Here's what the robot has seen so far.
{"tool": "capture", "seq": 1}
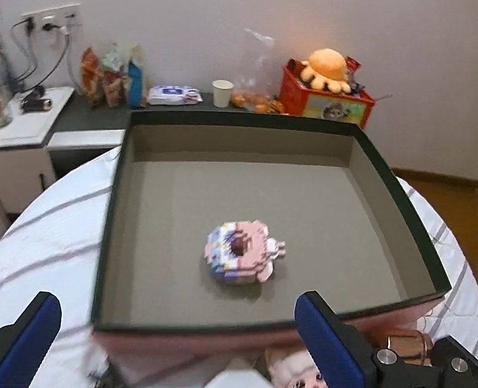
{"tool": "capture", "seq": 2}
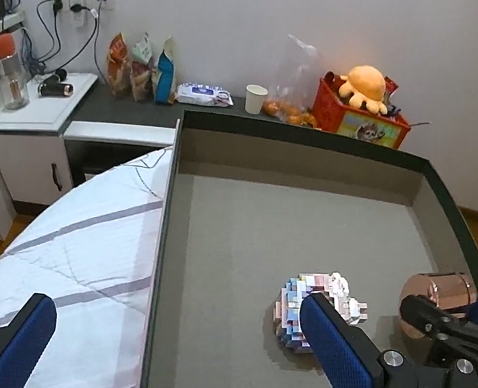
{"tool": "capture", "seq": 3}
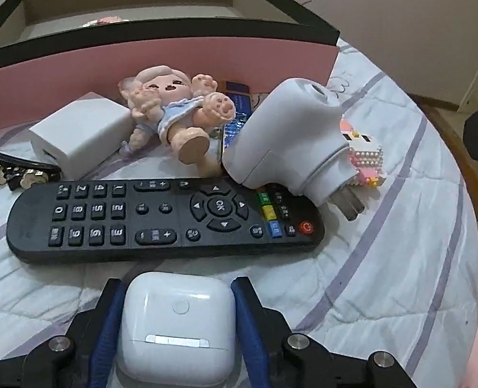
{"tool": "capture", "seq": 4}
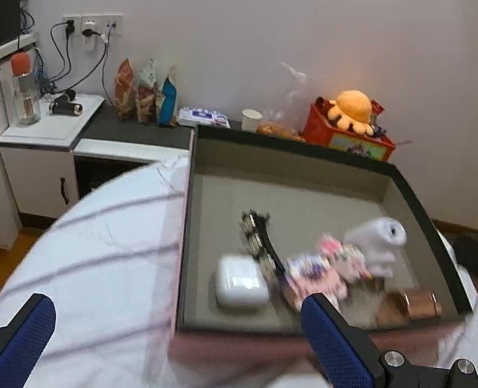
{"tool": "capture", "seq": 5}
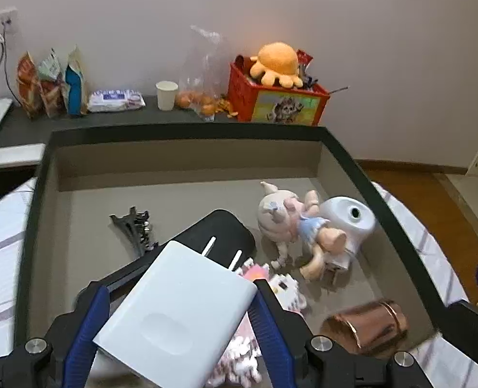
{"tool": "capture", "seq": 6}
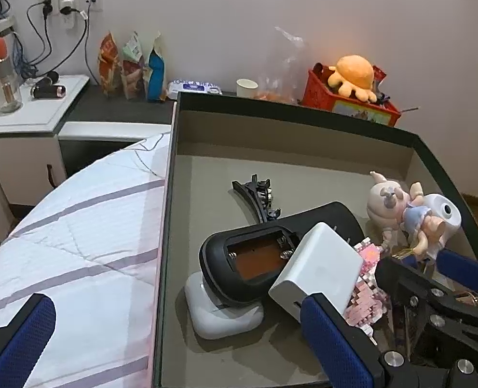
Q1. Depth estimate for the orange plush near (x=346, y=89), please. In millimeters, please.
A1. Approximately 921 millimetres.

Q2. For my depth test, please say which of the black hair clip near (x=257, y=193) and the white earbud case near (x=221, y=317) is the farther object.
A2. The black hair clip.

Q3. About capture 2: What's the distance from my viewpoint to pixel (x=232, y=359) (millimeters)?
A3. Approximately 162 millimetres.

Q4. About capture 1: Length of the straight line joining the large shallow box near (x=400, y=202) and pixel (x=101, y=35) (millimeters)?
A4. Approximately 1076 millimetres.

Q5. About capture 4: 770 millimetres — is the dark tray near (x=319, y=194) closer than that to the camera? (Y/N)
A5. Y.

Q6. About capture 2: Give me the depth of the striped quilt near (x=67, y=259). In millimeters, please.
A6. Approximately 180 millimetres.

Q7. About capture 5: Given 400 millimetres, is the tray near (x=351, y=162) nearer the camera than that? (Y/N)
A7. Y.

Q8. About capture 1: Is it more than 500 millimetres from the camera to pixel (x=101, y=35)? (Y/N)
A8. Y.

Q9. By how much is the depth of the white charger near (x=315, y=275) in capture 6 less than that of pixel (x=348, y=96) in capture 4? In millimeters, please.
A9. 866 millimetres.

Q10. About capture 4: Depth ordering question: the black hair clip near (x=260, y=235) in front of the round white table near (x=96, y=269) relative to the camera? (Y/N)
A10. N.

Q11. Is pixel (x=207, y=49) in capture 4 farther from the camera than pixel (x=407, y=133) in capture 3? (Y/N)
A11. Y.

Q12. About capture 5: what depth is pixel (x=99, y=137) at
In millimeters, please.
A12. Approximately 232 millimetres.

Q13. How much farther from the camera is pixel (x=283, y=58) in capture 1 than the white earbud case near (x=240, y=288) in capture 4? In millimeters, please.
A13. 868 millimetres.

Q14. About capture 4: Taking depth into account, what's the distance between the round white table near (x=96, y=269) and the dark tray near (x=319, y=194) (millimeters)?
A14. Approximately 274 millimetres.

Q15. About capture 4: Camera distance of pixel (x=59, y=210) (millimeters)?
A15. Approximately 968 millimetres.

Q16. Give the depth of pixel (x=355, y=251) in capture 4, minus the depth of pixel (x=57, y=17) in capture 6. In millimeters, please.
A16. -508 millimetres.

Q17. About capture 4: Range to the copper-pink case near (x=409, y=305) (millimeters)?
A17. Approximately 209 millimetres.

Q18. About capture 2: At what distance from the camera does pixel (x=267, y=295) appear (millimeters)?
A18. Approximately 199 millimetres.

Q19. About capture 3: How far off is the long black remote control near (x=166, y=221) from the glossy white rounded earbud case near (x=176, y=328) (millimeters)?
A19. Approximately 47 millimetres.

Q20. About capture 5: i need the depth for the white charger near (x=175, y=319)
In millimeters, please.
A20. Approximately 91 millimetres.

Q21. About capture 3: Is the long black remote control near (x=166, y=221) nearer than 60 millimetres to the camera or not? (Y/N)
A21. N.

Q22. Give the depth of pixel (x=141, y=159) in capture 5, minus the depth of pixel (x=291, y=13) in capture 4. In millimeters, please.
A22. -681 millimetres.

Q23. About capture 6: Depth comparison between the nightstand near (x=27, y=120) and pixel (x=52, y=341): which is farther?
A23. The nightstand near (x=27, y=120).

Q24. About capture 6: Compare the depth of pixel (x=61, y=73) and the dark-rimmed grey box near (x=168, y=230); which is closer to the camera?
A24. The dark-rimmed grey box near (x=168, y=230).

